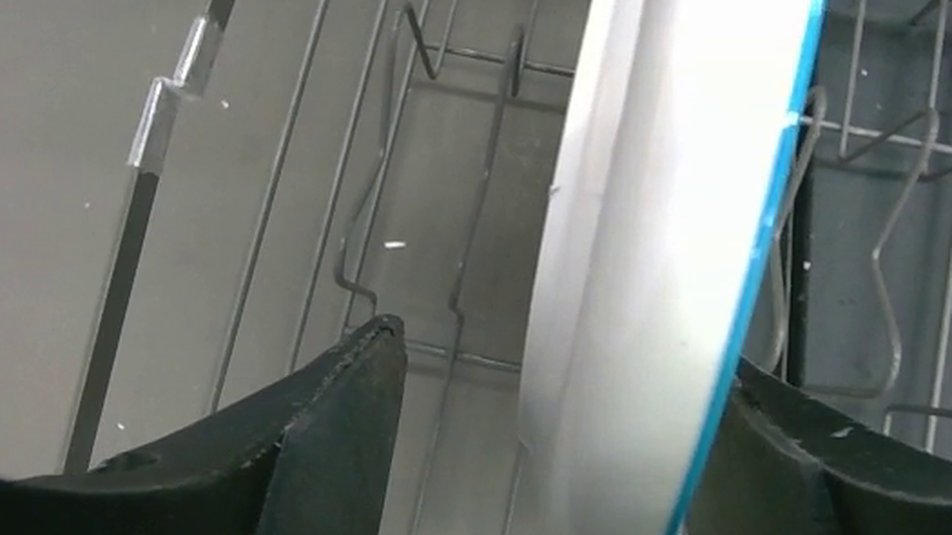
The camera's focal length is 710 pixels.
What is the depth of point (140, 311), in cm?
26.8
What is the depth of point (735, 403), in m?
0.10
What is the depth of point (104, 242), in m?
0.27
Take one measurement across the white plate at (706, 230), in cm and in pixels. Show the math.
Actual size ≈ 1.9 cm
Opposite edges: (600, 209), (767, 242)
Apparent size = √((767 - 600)² + (242 - 209)²) = 170 px
